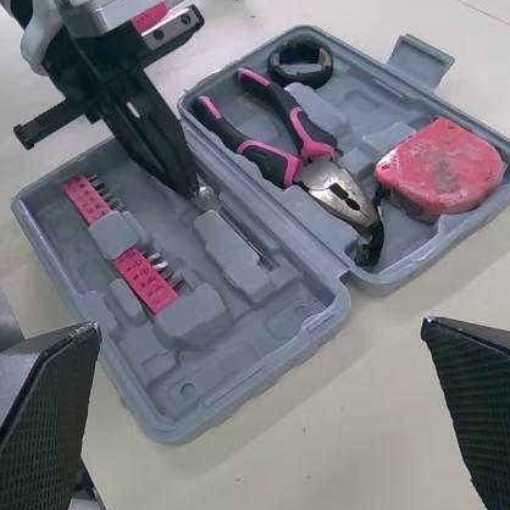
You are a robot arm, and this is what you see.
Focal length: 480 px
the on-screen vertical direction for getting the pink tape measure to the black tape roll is up
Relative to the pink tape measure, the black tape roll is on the left in the image.
